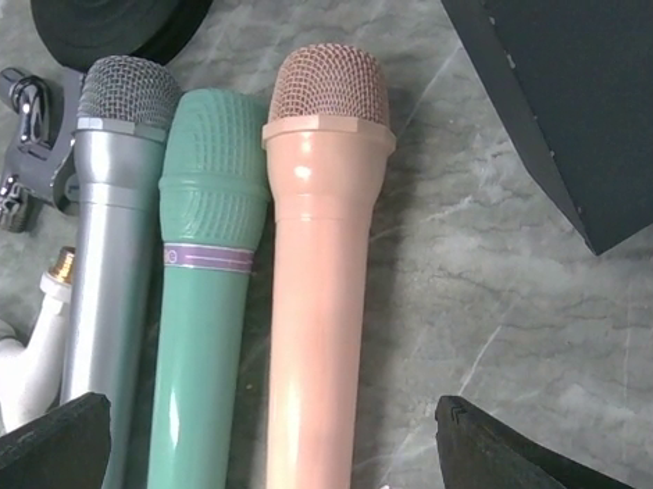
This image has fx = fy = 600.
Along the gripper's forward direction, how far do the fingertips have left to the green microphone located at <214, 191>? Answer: about 10.7 cm
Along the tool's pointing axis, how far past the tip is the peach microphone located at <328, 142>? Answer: about 10.0 cm
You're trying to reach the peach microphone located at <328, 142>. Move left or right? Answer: right
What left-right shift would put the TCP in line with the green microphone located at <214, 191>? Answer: 2.5 cm to the left
